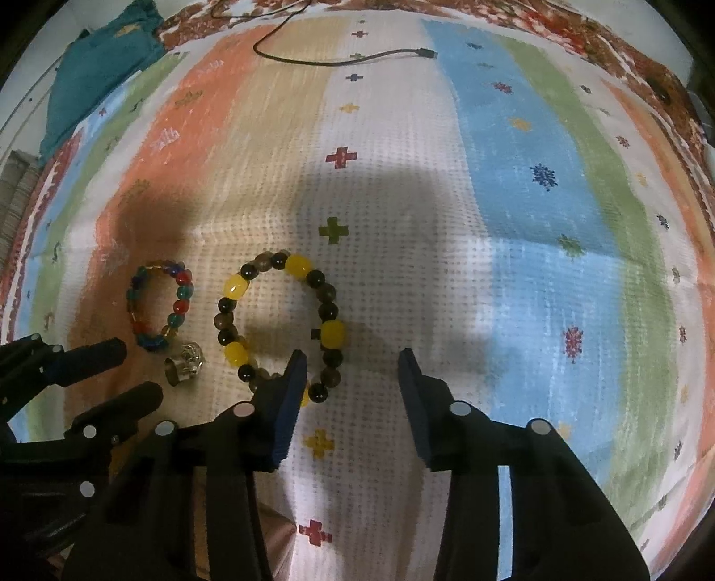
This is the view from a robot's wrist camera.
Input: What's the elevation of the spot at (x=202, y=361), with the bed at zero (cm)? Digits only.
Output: 0.0
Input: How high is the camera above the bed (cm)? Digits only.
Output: 13.3
